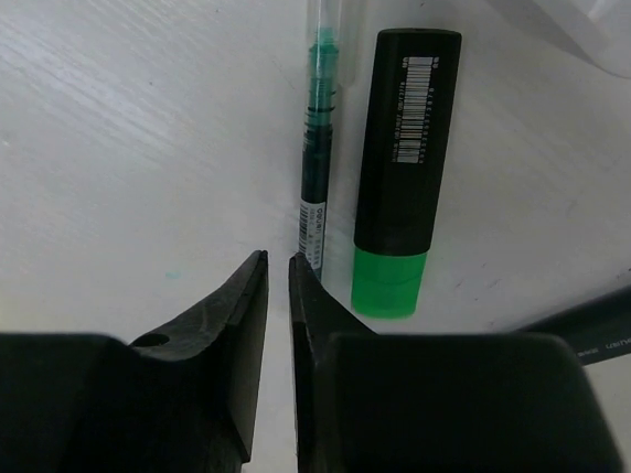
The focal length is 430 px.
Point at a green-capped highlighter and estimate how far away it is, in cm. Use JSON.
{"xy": [415, 71], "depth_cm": 12.4}
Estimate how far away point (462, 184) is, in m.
0.154
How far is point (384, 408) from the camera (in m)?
0.030
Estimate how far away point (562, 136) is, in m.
0.143
